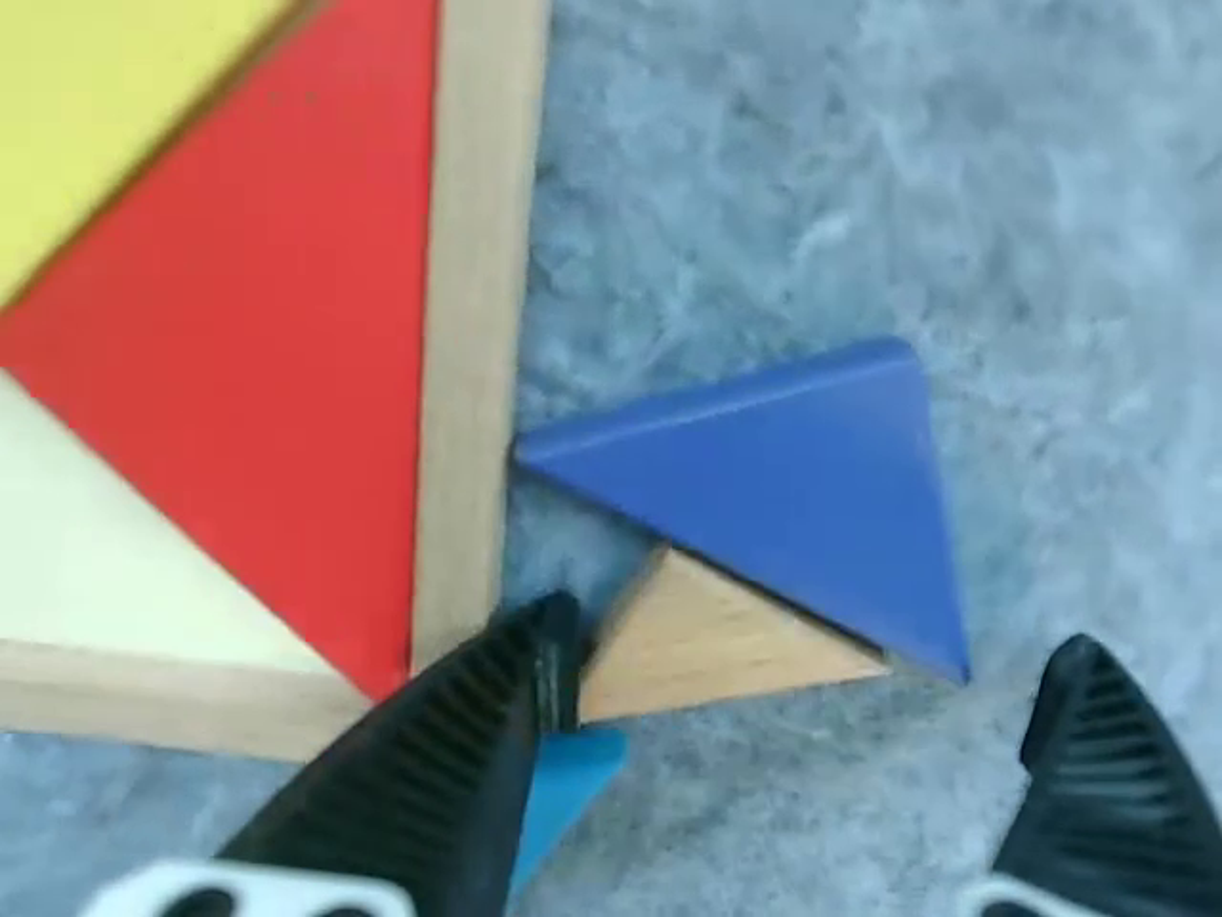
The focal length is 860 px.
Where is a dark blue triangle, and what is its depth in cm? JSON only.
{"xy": [791, 472], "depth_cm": 10.0}
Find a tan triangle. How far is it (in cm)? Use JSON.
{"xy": [694, 639], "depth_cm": 11.1}
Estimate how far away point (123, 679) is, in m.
0.118
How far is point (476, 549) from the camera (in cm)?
10.6
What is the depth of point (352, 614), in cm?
11.0
